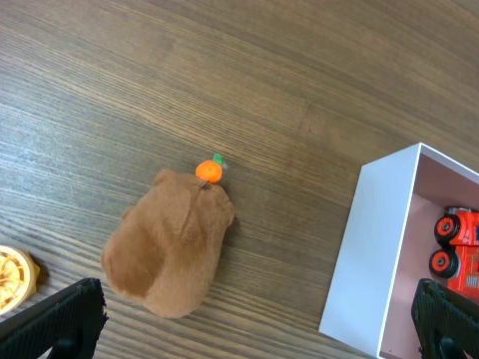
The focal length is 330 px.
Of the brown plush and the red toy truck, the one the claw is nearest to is the brown plush.
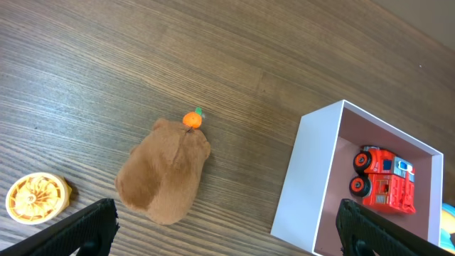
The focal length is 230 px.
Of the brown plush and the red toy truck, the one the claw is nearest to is the brown plush.
